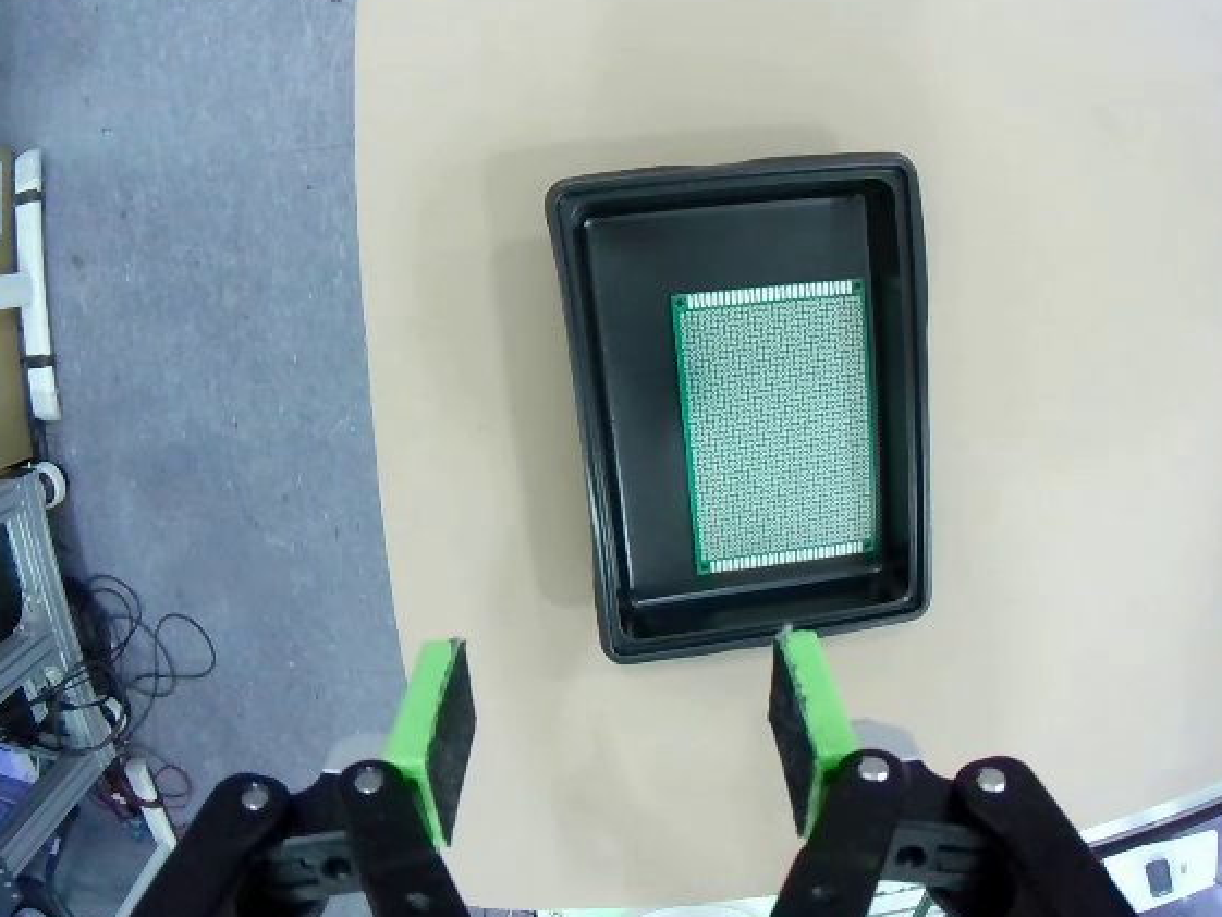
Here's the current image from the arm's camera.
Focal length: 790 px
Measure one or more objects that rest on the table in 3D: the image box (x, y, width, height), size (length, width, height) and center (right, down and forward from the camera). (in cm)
1. black plastic tray: [547, 155, 383, 507], [19.0, 13.7, 3.2], [5.6, -1.8, 30.2] cm

